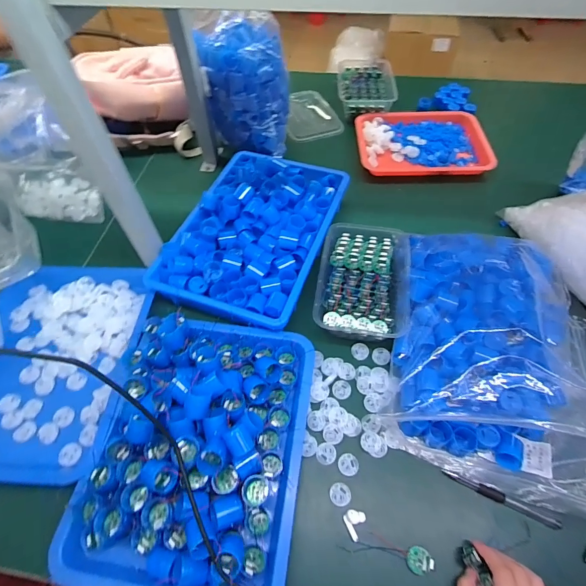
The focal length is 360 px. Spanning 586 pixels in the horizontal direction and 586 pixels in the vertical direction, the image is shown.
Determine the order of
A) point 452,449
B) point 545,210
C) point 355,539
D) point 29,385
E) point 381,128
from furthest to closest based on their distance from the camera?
point 381,128
point 545,210
point 29,385
point 452,449
point 355,539

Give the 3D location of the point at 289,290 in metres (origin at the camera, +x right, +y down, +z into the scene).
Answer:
(-0.005, -0.003, 0.555)

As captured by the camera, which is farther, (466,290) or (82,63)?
(82,63)

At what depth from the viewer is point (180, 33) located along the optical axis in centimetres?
62.0

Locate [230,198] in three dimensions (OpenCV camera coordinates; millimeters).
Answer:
(-111, -168, 632)

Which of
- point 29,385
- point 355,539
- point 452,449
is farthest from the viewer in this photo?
point 29,385

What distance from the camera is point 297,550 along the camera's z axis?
0.421m

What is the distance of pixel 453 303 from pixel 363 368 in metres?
0.164

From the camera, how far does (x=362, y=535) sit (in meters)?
0.417

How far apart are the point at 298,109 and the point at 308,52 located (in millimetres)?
1926

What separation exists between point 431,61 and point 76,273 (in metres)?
2.342

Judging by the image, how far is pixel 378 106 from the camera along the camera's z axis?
2.883ft

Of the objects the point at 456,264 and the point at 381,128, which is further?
the point at 381,128

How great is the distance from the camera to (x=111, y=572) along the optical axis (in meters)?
0.389

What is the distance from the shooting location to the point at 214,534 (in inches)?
14.96

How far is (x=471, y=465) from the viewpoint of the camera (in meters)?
0.455

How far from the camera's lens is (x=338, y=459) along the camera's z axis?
463 mm

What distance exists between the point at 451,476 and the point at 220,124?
767 mm

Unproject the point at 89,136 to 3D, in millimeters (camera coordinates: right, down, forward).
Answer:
(-237, -182, 414)

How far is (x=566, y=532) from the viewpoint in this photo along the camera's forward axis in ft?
1.365

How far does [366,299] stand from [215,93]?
519 mm

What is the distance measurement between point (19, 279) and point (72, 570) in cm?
46.6

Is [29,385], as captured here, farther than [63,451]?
Yes
